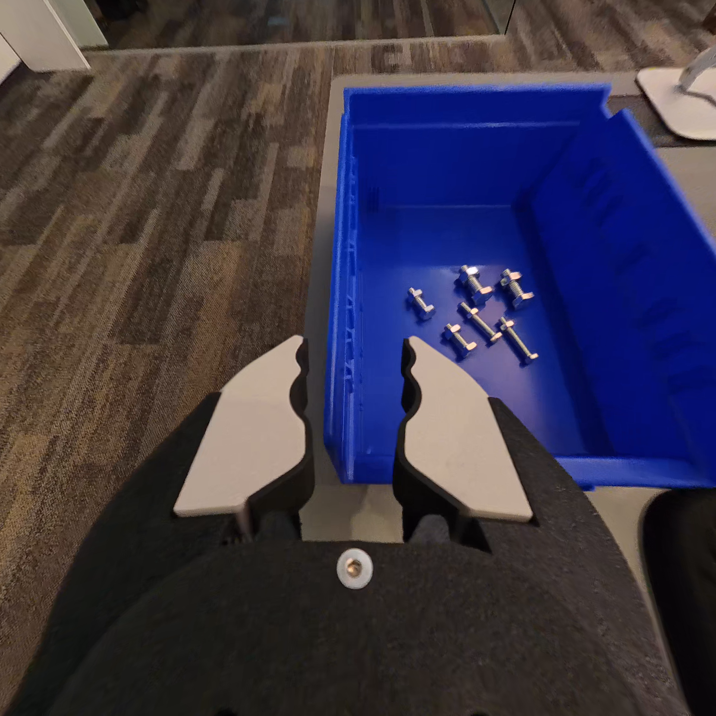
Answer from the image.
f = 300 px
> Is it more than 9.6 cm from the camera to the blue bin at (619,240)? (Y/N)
Y
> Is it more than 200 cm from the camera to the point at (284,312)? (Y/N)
N
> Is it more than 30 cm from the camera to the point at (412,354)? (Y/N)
N
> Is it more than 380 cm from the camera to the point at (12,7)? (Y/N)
N
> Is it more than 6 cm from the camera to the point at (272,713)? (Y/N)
N
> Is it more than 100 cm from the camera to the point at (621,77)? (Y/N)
N
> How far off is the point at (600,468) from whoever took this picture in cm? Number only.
16.7
